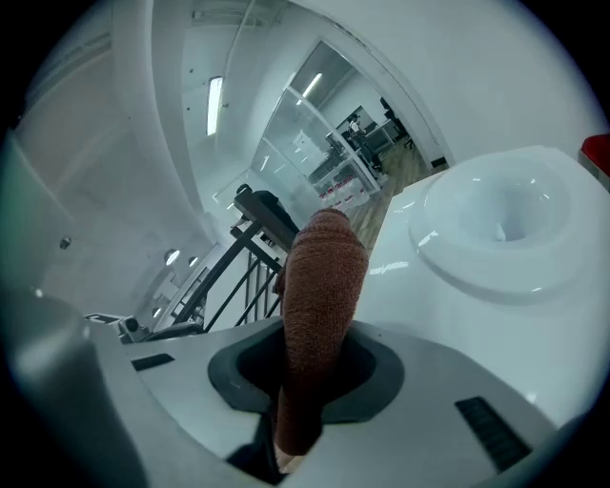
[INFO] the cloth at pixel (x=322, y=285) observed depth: 72 mm
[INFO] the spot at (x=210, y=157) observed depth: 2757 mm
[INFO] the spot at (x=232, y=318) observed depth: 2059 mm
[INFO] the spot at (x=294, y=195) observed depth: 3659 mm
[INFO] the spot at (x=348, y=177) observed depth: 2468 mm
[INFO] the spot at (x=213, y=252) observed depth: 5573 mm
